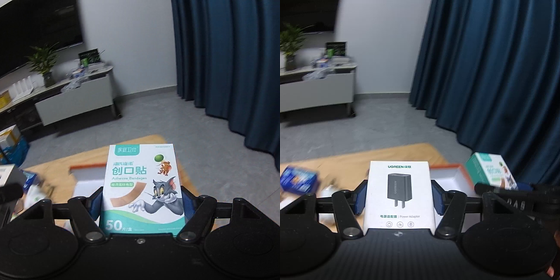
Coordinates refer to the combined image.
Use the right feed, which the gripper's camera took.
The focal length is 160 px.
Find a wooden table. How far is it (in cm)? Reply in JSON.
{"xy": [348, 164], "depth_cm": 33.4}
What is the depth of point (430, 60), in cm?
137.9
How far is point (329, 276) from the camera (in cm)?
3.4
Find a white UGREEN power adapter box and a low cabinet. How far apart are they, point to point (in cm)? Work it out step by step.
White UGREEN power adapter box: at (399, 193), depth: about 10.7 cm
Low cabinet: at (314, 93), depth: about 100.5 cm
Difference across the image: about 75.5 cm
Depth difference = 100.5 - 10.7 = 89.8 cm
Straight-line distance = sqrt(difference across the image^2 + depth difference^2) = sqrt(75.5^2 + 89.8^2) = 117.3 cm
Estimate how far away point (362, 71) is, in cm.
151.0
